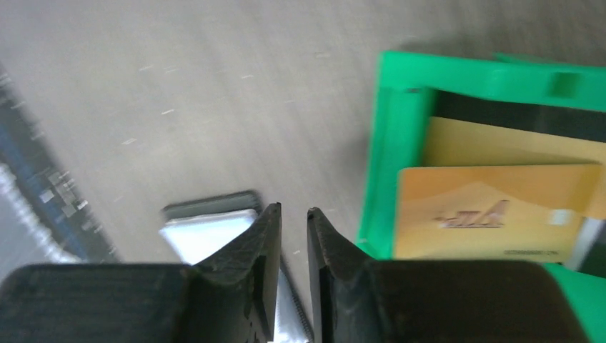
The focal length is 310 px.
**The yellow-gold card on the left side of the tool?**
Nope

